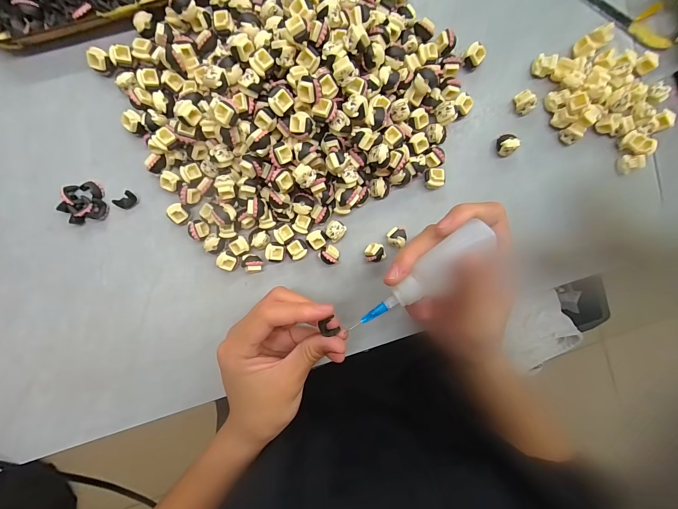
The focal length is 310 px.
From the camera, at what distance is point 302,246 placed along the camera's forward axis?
0.251 metres

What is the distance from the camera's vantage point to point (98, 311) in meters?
0.256

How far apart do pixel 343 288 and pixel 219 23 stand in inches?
8.66

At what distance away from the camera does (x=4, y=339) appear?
0.830 feet

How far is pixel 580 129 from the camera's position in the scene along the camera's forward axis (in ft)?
0.808

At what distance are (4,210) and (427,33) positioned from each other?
35.6 centimetres

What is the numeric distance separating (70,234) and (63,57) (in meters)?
0.133

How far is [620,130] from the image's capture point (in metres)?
0.253

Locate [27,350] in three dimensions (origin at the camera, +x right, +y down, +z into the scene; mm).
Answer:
(-261, 81, 256)

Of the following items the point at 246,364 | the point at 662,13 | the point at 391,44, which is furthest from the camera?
the point at 662,13

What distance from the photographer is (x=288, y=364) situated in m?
0.211

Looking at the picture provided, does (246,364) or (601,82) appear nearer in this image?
(246,364)

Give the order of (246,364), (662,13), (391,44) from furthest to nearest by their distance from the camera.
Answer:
(662,13)
(391,44)
(246,364)

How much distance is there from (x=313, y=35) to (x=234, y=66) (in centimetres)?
5.7

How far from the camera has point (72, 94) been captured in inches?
9.25

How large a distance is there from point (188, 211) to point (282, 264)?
0.279ft

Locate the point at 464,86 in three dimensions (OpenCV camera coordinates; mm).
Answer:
(102, -136, 252)

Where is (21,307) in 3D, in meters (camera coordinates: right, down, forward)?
(-0.259, 0.044, 0.250)

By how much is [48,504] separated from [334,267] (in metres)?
1.647

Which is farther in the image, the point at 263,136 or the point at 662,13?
the point at 662,13

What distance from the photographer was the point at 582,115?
240mm

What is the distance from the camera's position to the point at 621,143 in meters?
0.255
